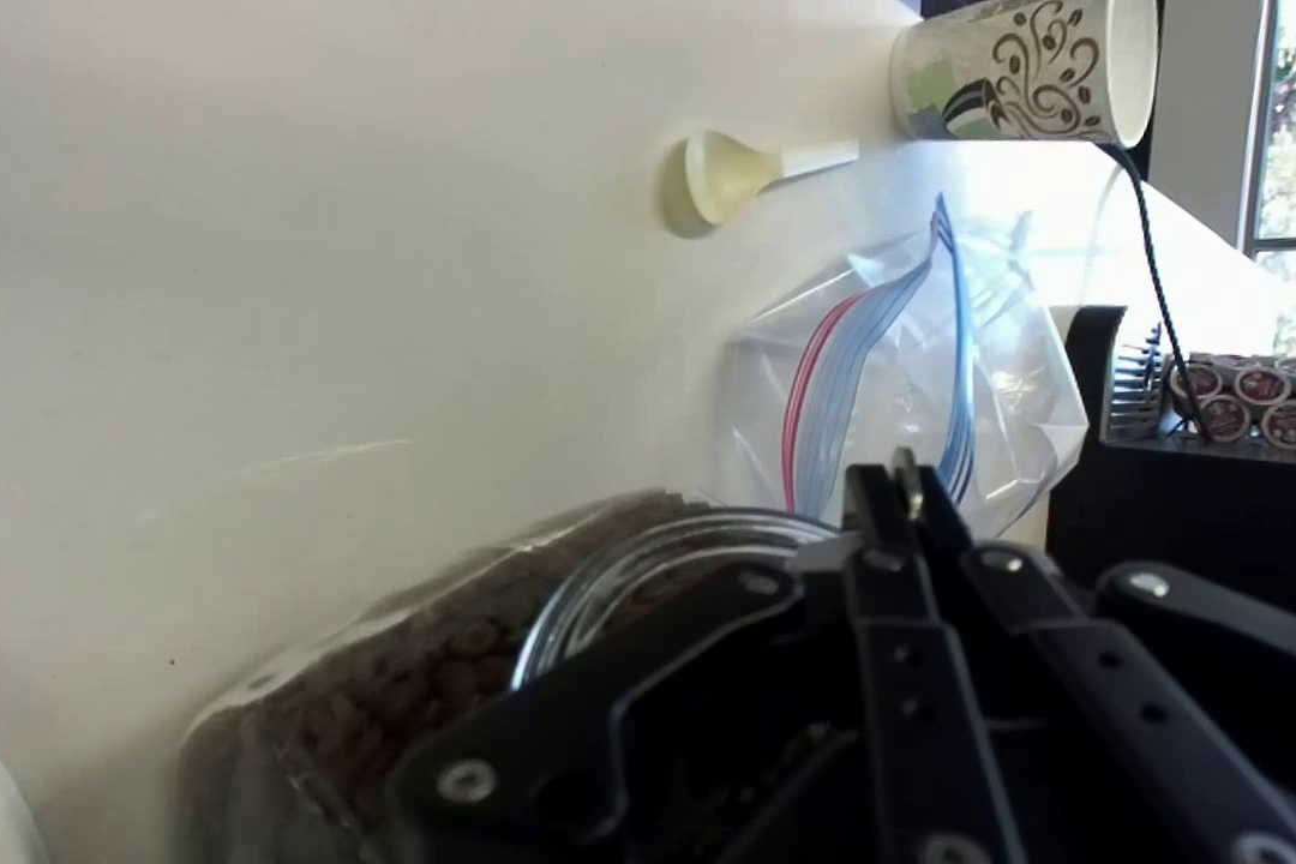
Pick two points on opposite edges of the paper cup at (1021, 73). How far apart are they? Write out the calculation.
Physical size ~ 13.0 cm
Opposite edges: (891, 73), (1156, 73)
Apparent size = 1156 - 891 = 265 px
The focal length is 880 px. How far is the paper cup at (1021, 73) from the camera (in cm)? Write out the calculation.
Depth = focal length * physical size / apparent size = 880 * 13.0 / 265 = 43.2 cm
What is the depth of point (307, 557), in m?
0.24
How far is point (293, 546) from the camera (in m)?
0.23
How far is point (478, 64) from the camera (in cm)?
26.5
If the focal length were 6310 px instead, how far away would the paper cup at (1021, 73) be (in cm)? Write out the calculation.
Depth = focal length * physical size / apparent size = 6310 * 13.0 / 265 = 309.5 cm
